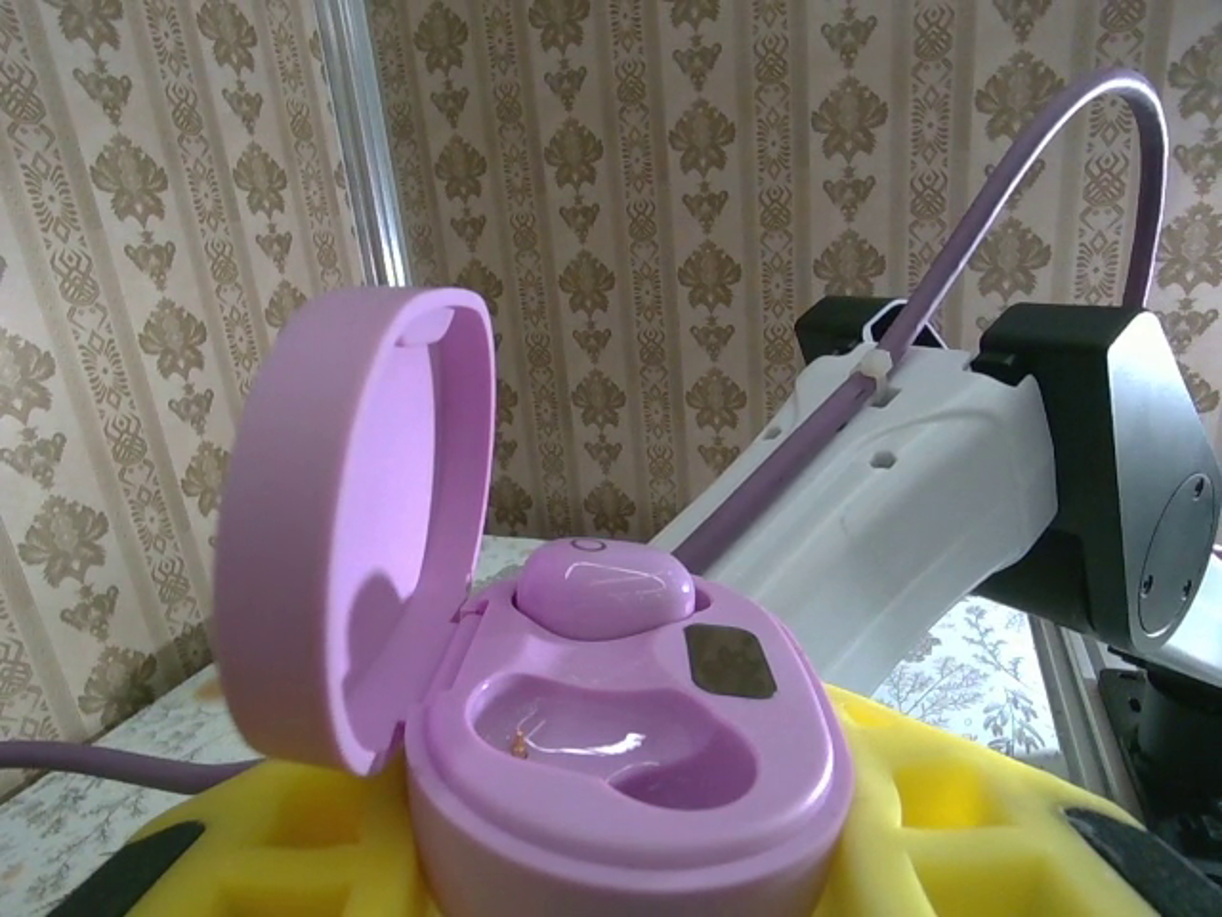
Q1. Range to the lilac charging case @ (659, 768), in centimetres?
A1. about 6.6 cm

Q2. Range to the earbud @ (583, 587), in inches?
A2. about 3.4 in

